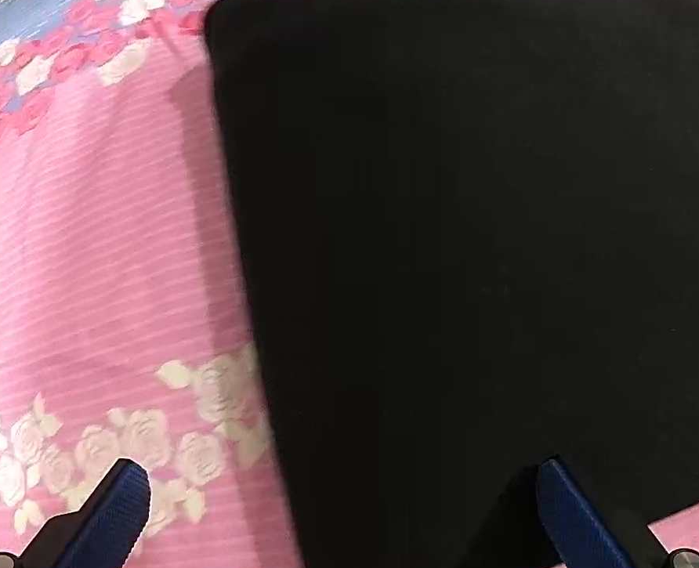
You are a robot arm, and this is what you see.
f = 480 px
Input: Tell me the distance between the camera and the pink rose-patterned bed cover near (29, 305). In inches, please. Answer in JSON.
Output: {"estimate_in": 7.7}
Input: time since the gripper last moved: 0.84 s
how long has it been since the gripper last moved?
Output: 0.84 s
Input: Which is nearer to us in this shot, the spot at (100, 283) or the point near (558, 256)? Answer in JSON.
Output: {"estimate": "point near (558, 256)"}
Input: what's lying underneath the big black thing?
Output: a pink floral fabric
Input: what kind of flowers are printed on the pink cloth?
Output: roses
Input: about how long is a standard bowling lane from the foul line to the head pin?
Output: it's about 18 meters, or 60 feet.
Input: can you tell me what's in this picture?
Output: a large plain black item, maybe folded cloth, lies on a pink striped fabric with rose prints, with two blue-padded gripper fingertips at the bottom edge.
